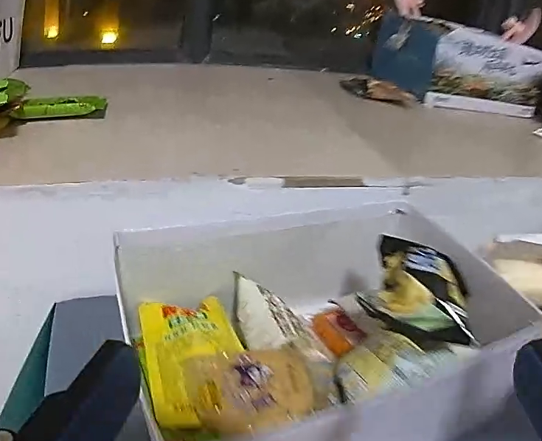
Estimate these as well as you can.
[request] Identify the one closer to the camera: the surface at x=321, y=1 or the printed box at pixel x=478, y=63.
[reply] The printed box at pixel x=478, y=63.
[request] Identify the one closer to the camera: the surface at x=14, y=100 or the surface at x=292, y=405.
[reply] The surface at x=292, y=405.
[request] Identify the one closer to the camera: the surface at x=352, y=168 or the surface at x=369, y=388.
[reply] The surface at x=369, y=388.
[request] Identify the one closer to the camera: the surface at x=451, y=204 or the surface at x=296, y=241.
[reply] The surface at x=296, y=241.
[request] what's the real distance the surface at x=296, y=241 to the surface at x=321, y=1
Measure in cm. A rough figure will do. Write numbers in words.
[reply] Sixty-eight centimetres.
